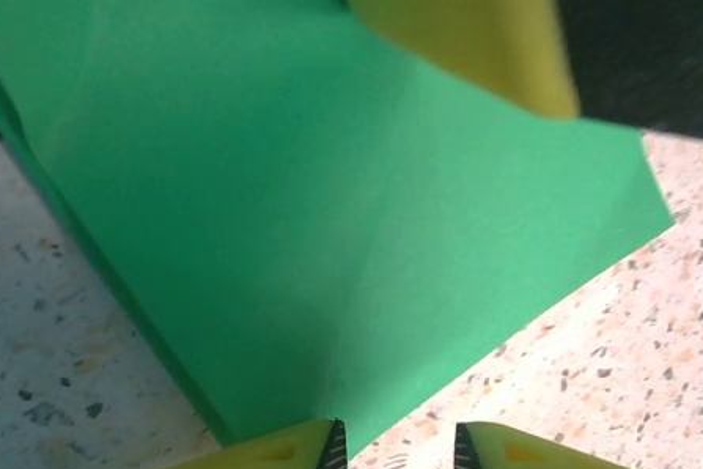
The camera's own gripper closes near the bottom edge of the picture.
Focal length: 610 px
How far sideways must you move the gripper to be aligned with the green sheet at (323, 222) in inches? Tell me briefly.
Something like 0.5 in to the left.
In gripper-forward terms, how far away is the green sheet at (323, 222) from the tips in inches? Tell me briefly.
That'd be 0.6 in.
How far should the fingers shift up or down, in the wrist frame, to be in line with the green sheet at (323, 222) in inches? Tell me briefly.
Offset is 1.2 in up.
